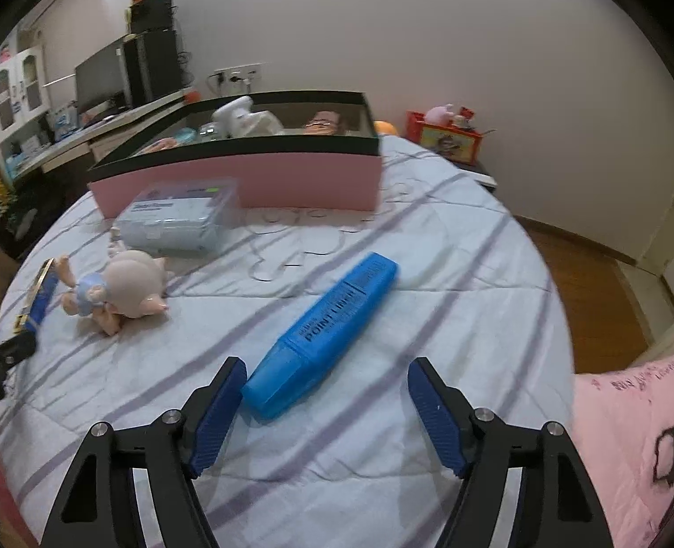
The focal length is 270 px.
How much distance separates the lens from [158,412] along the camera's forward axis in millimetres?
93

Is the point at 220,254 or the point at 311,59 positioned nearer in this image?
the point at 220,254

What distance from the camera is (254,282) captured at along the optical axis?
0.499ft

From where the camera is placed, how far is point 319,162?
0.181 metres

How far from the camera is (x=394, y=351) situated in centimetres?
12.3

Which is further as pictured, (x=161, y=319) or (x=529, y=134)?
(x=529, y=134)

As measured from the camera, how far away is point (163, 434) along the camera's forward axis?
0.056 meters

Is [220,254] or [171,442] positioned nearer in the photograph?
[171,442]

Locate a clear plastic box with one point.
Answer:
(176,219)

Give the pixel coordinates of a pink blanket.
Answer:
(632, 431)

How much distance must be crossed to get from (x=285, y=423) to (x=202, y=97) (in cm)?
155.9

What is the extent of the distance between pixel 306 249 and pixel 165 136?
0.309 metres

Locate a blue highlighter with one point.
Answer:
(322, 334)

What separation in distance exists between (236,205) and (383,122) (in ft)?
3.359

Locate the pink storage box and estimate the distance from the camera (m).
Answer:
[287,174], 0.187 m

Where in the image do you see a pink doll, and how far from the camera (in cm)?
(123,289), 11.3 cm

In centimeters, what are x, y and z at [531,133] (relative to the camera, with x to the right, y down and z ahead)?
(108.7, -80.4, 108.4)

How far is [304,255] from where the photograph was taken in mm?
168

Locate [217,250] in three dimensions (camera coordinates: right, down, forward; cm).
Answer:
(-7.9, -1.6, 16.9)

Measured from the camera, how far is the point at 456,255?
172 millimetres

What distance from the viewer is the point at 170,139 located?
20.3 centimetres
